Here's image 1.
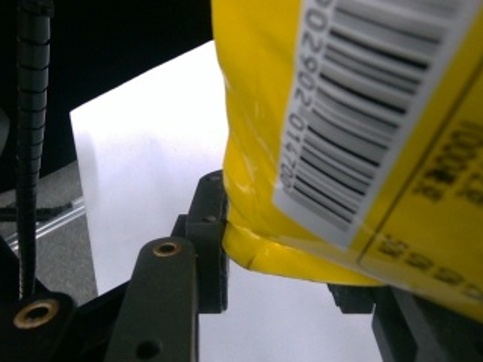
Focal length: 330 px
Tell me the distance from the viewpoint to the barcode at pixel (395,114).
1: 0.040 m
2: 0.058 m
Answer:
1
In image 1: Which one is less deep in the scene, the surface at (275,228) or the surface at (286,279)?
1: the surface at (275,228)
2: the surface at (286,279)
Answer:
1
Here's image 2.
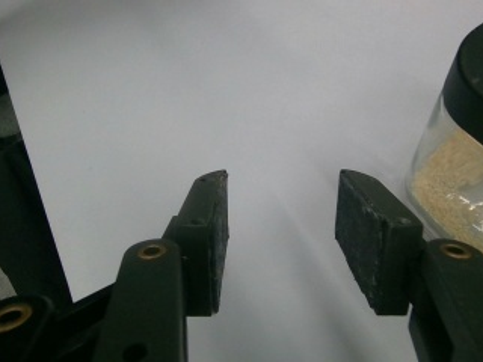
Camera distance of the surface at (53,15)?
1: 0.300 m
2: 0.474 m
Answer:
1
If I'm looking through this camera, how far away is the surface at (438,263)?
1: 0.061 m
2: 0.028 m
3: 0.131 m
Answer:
1
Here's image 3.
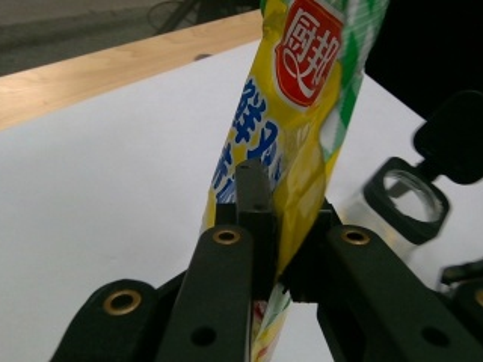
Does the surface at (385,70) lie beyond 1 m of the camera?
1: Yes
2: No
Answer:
2
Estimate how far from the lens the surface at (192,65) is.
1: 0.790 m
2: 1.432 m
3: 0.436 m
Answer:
3
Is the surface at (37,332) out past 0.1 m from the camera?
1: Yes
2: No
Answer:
1
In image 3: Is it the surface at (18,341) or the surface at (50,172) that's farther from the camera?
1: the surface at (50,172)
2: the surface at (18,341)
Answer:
1
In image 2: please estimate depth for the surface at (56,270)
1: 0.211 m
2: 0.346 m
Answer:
1
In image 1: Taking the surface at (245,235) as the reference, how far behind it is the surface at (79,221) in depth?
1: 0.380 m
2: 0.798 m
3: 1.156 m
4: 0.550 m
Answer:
3
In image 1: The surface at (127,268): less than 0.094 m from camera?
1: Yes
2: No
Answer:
2
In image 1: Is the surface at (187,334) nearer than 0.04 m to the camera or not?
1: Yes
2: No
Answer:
2
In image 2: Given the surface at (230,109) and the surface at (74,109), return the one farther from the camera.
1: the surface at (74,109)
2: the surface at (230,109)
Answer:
1
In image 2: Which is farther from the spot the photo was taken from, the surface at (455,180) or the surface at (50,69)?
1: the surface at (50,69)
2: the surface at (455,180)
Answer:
1
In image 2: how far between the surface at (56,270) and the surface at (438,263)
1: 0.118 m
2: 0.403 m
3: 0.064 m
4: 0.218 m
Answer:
4
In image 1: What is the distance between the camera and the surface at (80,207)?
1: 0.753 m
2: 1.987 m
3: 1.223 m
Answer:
3
